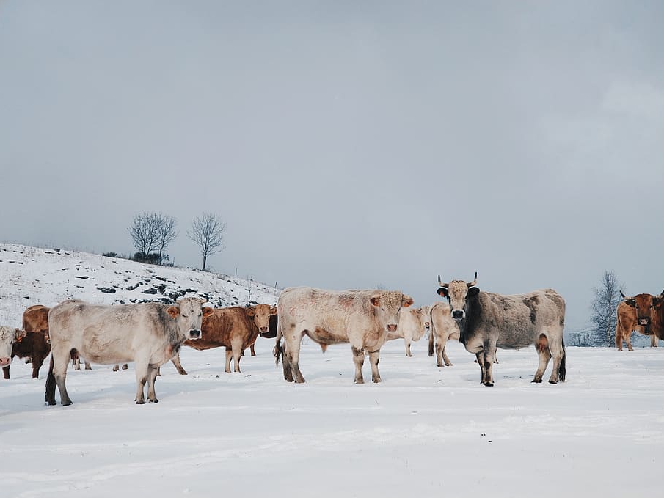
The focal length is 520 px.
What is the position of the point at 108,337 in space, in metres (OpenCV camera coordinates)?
(-3.98, 1.57, 9.33)

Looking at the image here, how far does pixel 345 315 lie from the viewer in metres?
11.5

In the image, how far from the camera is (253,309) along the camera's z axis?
1628cm

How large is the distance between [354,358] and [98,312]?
5.15 m

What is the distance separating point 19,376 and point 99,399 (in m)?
6.25

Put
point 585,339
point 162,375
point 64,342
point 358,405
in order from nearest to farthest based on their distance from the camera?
point 358,405 < point 64,342 < point 162,375 < point 585,339

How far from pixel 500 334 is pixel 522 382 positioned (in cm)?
114

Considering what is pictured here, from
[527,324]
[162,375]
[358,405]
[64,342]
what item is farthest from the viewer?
[162,375]

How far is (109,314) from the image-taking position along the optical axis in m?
9.58

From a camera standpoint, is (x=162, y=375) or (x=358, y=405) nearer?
(x=358, y=405)

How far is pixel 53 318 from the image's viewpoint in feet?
31.2

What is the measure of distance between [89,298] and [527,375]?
101 feet

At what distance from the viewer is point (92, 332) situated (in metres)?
9.33

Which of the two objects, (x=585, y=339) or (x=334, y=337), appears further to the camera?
(x=585, y=339)

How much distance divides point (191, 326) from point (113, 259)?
4036cm

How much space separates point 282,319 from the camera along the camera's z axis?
12.0 m

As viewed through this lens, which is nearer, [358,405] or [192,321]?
[358,405]

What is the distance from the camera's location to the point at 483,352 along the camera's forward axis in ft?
34.6

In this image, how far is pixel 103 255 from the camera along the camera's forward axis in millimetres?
49610

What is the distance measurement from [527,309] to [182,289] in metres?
35.7

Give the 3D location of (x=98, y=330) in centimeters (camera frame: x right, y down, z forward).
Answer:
(-416, 145, 935)

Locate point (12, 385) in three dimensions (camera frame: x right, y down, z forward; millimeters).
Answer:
(-7248, 3101, 11911)

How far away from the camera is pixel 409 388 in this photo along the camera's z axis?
9764mm
